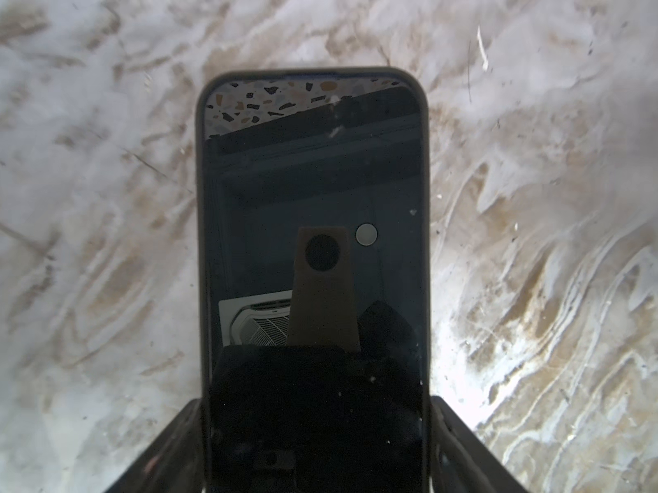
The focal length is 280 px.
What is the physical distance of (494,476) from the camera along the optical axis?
0.201ft

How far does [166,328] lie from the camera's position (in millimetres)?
112

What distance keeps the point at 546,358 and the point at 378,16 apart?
0.167m

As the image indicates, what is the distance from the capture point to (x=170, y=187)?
11.2cm

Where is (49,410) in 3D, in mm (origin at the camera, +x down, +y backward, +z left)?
(62, -106, 114)

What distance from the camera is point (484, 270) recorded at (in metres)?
0.133

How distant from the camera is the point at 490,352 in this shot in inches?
5.25

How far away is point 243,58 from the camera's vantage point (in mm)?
116

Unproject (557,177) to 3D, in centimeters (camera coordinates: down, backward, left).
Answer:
(-3.0, -13.8, -10.8)

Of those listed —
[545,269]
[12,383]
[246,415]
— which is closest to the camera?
[246,415]

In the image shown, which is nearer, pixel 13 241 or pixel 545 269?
pixel 13 241

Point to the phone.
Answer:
[314, 171]

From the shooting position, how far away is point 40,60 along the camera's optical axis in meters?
0.105

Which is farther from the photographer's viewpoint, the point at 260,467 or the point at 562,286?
the point at 562,286

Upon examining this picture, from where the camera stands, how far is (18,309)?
0.342 ft

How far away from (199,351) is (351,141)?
0.099m

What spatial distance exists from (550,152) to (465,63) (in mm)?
56

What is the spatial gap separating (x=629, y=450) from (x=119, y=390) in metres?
0.248
